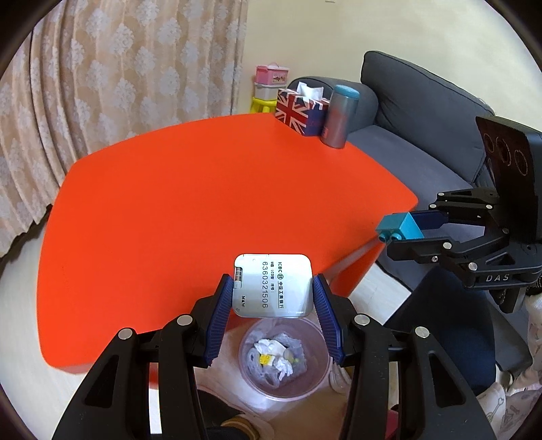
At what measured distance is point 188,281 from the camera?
0.208 m

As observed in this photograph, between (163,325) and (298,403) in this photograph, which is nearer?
(163,325)

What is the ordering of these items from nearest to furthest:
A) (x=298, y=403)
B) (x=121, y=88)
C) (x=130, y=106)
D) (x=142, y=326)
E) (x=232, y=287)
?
(x=232, y=287), (x=142, y=326), (x=298, y=403), (x=121, y=88), (x=130, y=106)

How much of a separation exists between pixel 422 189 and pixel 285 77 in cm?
137.1

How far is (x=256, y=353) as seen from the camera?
0.502 meters

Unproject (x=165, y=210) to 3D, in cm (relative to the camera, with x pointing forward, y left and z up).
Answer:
(27.2, 15.7, 2.7)

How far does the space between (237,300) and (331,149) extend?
1.509 ft

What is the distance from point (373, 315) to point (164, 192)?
2.538 feet

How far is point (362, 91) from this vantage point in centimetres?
74.1

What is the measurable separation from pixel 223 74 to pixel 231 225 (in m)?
1.338

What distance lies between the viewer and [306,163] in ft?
1.327

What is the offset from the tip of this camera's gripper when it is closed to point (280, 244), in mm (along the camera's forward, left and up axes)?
(128, -9, 15)

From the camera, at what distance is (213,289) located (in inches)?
8.12

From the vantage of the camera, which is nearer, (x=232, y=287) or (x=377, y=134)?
(x=232, y=287)

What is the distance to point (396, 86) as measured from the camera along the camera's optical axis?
722 millimetres

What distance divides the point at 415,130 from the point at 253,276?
1111 mm

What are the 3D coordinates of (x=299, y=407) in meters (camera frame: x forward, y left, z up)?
(0.446, -0.078, -0.530)

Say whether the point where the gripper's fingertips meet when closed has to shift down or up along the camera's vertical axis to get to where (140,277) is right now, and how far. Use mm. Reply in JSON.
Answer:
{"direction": "down", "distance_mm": 20}

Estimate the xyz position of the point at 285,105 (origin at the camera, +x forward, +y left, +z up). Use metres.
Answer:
(0.514, -0.033, 0.351)

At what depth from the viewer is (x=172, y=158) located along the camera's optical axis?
36.8 cm

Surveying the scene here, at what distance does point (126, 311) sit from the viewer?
0.169 m

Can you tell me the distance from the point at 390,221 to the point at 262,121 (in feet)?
1.698

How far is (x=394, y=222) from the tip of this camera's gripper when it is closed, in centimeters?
10.4

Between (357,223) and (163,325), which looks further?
(357,223)

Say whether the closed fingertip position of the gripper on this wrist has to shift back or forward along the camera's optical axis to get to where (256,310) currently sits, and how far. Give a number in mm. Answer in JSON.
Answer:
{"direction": "back", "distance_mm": 20}

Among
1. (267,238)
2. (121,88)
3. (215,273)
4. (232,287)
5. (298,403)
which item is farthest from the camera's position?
(121,88)

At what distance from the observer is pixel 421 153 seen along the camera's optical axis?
0.763m
